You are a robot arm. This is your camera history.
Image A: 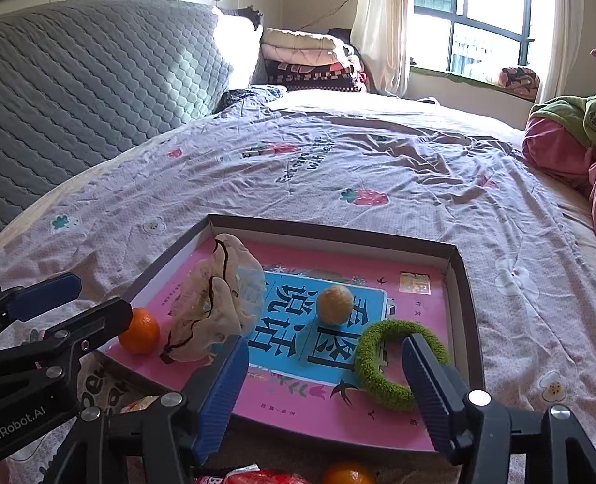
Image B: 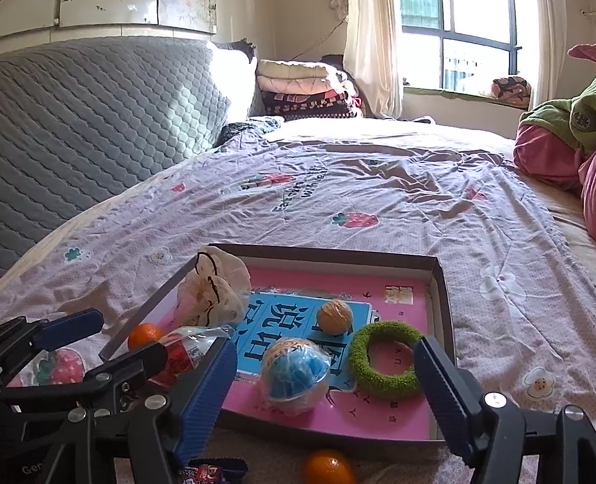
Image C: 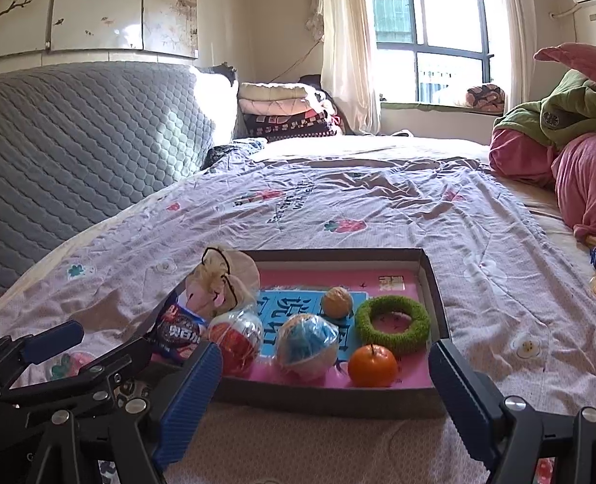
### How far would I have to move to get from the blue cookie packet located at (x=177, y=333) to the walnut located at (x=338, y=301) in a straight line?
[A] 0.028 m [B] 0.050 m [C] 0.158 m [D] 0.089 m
[C] 0.158 m

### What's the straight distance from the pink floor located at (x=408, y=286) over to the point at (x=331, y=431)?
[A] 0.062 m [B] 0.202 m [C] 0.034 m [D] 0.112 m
[B] 0.202 m

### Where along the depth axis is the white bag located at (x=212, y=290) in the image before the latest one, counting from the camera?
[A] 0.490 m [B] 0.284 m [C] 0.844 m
[B] 0.284 m

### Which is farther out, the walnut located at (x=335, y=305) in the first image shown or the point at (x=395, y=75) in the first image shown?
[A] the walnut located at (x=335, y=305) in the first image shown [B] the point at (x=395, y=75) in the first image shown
[B] the point at (x=395, y=75) in the first image shown

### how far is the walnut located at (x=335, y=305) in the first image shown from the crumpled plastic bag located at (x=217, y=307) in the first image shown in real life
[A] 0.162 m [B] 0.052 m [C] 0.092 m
[C] 0.092 m

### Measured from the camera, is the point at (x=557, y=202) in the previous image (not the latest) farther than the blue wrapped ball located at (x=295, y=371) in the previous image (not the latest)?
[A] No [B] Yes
[B] Yes

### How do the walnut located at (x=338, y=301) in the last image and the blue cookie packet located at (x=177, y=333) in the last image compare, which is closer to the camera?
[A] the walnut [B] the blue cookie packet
[B] the blue cookie packet

